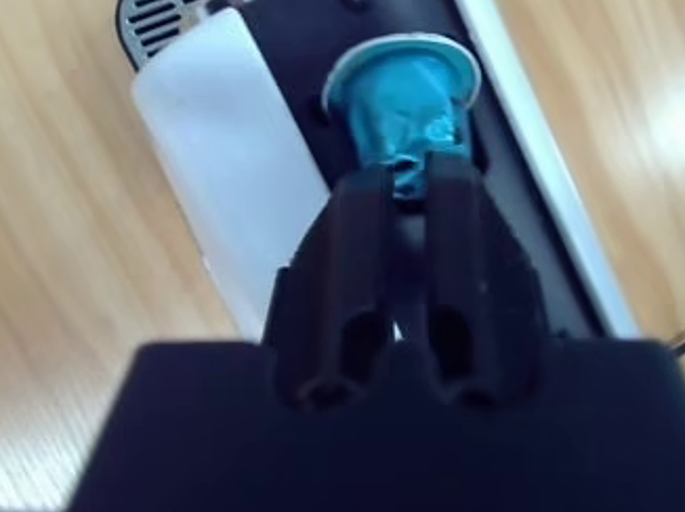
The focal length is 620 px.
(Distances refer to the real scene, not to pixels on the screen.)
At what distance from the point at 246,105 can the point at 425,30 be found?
45 millimetres

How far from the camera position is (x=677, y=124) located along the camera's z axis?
0.414 m

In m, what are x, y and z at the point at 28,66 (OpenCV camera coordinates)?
(-0.153, -0.094, 0.316)

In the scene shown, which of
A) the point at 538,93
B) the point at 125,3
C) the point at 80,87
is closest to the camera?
the point at 125,3

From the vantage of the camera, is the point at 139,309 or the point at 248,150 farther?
the point at 139,309

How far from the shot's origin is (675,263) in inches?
16.66

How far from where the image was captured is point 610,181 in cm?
40.4

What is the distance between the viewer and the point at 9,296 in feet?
1.065

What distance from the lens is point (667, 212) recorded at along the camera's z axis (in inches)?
16.44

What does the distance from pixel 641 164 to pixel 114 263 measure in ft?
1.105

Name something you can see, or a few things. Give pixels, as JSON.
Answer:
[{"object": "teal capsule", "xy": [400, 108]}]

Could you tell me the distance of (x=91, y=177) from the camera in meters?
0.328

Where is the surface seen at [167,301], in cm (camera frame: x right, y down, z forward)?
(-9.1, 2.3, 34.3)

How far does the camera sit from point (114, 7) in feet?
1.060

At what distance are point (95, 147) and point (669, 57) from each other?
1.220ft

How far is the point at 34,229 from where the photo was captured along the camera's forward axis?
0.324 m

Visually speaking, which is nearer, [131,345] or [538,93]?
[131,345]

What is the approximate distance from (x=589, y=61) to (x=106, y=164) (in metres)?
0.302
